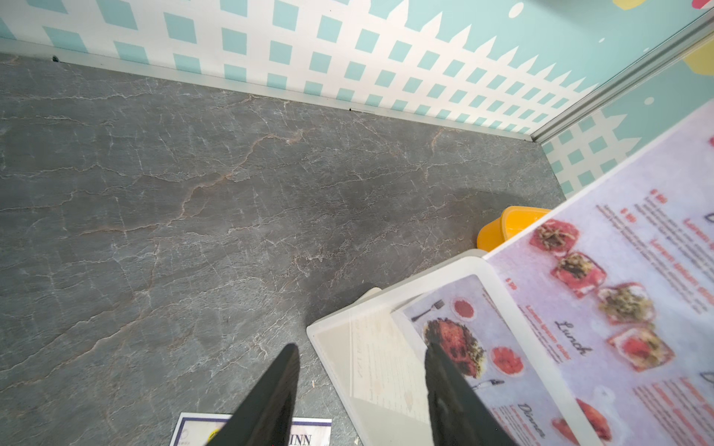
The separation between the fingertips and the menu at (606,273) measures 11.8 centimeters.
